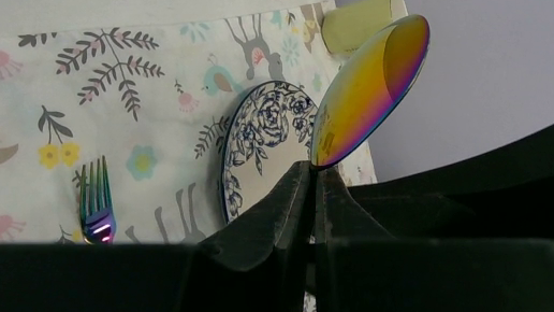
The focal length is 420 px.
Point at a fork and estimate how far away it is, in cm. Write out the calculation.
Location: (97, 220)
Edges: (80, 204), (110, 199)
Apparent size = √((110 − 80)² + (204 − 199)²) = 30 px
Physical size ≈ 1.9 cm
Depth = focal length × physical size / apparent size = 420 × 1.9 / 30 = 26.6 cm
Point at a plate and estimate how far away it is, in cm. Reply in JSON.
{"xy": [272, 125], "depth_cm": 45.5}
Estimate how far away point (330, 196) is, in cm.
10.7
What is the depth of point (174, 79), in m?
0.351
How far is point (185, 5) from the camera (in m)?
0.374
